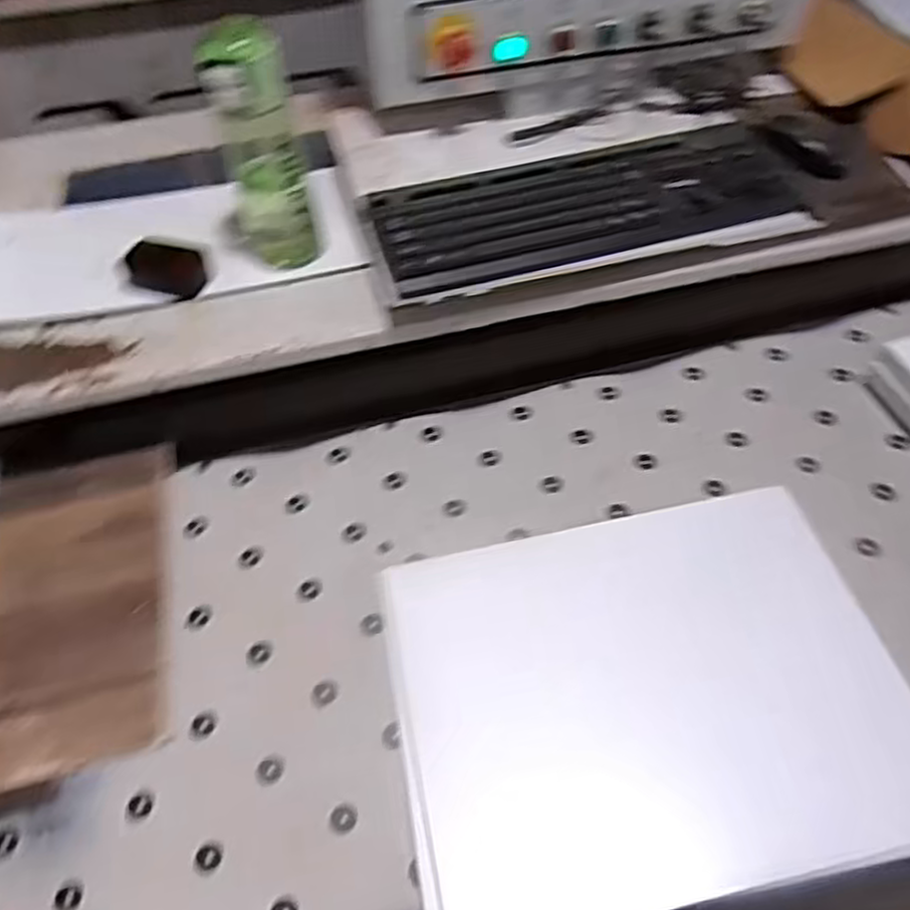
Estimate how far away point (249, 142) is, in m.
0.69
